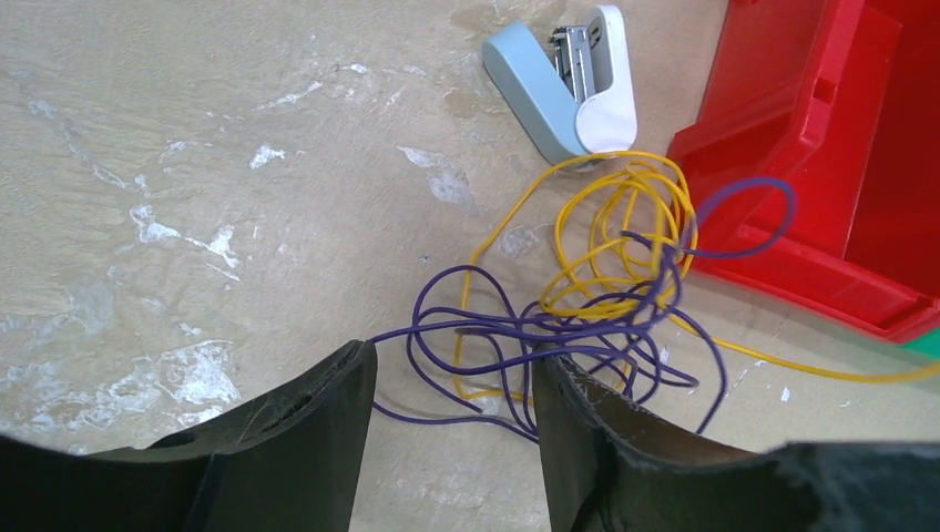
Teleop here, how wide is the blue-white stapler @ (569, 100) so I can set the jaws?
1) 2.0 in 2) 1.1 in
1
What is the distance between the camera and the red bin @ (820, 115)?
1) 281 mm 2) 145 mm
2
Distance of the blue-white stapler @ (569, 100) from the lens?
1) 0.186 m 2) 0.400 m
1
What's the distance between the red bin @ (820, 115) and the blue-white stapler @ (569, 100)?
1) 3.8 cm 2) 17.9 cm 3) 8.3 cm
3
